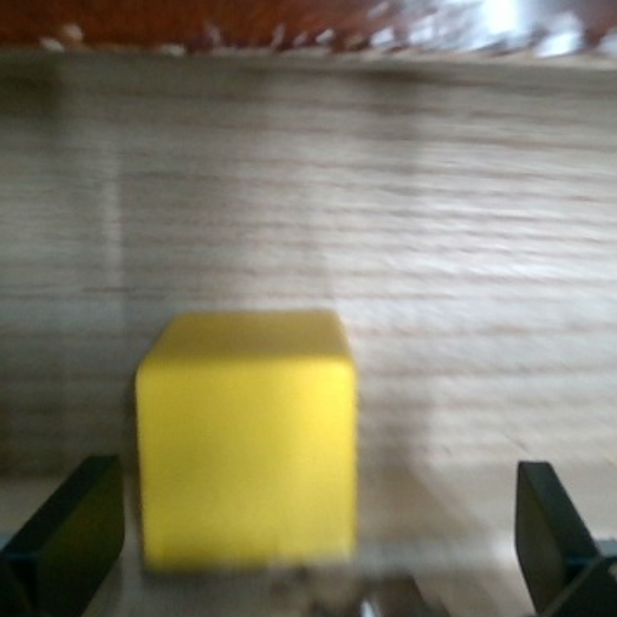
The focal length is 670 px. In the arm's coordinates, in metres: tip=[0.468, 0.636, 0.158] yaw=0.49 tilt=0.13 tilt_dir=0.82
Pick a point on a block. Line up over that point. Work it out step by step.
Block: at (246, 439)
Spot straight below the gripper: (325, 477)
Offset right in the image ≈ -0.018 m
Offset up in the image ≈ 0.014 m
Image right, in the arm's axes = (cos(yaw), sin(yaw)) = (cos(0.49), sin(0.49)) = (0.882, 0.471)
Image up, in the arm's axes = (-sin(yaw), cos(yaw)) = (-0.471, 0.882)
Move = offset right × image right + offset up × image up = -0.018 × (0.882, 0.471) + 0.014 × (-0.471, 0.882) = (-0.022, 0.004) m
New position = tip + move = (0.468, 0.636) + (-0.022, 0.004) = (0.446, 0.640) m
Distance to move = √((-0.022)² + 0.004²) = 0.022 m
Lined up already (within 0.02 m)? 0.022 ≥ 0.02, so no
